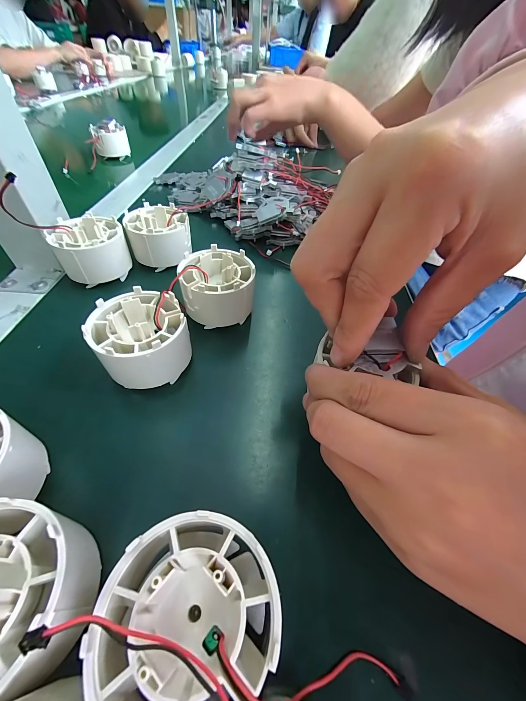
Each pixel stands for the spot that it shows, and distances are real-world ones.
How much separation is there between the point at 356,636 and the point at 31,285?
294mm

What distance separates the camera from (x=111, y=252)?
0.212 meters

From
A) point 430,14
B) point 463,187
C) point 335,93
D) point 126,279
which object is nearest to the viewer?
point 463,187

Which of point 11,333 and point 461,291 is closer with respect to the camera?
point 461,291

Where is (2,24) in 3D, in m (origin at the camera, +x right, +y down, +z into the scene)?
(-1.104, -1.380, 1.167)

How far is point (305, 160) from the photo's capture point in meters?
0.545

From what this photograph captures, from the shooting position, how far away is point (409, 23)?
52.5 centimetres

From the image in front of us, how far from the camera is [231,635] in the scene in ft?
0.271

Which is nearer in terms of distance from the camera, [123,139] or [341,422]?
[341,422]

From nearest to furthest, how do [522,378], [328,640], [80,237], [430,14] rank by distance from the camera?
[328,640]
[522,378]
[80,237]
[430,14]

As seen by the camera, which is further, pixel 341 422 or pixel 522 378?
pixel 522 378

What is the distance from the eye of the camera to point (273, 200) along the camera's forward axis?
0.270 m

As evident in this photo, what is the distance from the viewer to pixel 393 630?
0.346 ft

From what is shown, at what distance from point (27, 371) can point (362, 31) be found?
84.3 centimetres

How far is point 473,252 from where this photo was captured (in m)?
0.099

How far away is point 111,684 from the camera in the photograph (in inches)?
2.78

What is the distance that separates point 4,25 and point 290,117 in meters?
1.798

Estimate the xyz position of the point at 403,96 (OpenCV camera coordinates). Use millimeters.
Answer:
(294, -529, 574)

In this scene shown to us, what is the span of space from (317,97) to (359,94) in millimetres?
436

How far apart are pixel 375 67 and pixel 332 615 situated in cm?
87.0

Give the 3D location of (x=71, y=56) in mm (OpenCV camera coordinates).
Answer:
(-771, -1182, 1107)

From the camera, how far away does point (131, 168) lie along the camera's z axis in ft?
1.558

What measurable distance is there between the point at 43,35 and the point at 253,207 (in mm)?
1999
